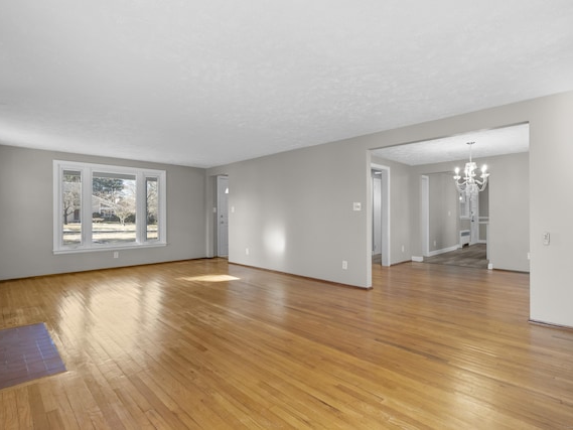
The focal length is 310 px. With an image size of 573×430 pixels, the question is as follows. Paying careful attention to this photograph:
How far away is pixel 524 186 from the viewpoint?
6268 millimetres

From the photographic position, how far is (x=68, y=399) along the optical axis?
1.94 meters

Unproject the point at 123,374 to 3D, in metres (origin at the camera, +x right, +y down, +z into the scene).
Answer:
(-1.20, 1.17, 2.24)

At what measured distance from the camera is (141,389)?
205cm

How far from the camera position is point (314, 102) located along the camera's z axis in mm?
3416

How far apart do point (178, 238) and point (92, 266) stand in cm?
200

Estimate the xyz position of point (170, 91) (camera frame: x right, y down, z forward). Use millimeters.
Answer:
(-1149, -1224, 3023)

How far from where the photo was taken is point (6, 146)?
5.33 m

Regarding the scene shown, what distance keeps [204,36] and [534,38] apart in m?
2.29

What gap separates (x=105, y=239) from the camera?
21.4 ft

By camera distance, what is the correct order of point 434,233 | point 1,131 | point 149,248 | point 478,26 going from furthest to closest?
point 434,233 > point 149,248 > point 1,131 > point 478,26

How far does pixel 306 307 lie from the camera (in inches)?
155

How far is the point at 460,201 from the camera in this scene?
10.6 metres

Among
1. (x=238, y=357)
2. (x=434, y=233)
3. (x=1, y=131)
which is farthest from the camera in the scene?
(x=434, y=233)

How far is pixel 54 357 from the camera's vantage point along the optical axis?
251cm

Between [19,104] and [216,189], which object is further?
[216,189]

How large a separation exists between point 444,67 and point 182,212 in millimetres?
6602

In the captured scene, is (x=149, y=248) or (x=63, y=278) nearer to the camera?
(x=63, y=278)

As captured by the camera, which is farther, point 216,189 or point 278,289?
point 216,189

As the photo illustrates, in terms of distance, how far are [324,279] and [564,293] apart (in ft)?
10.1

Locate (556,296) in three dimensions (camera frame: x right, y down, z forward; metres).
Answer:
(2.77, 0.84, 3.27)

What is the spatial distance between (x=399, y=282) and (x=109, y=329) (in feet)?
14.5

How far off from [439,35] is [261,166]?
472 centimetres
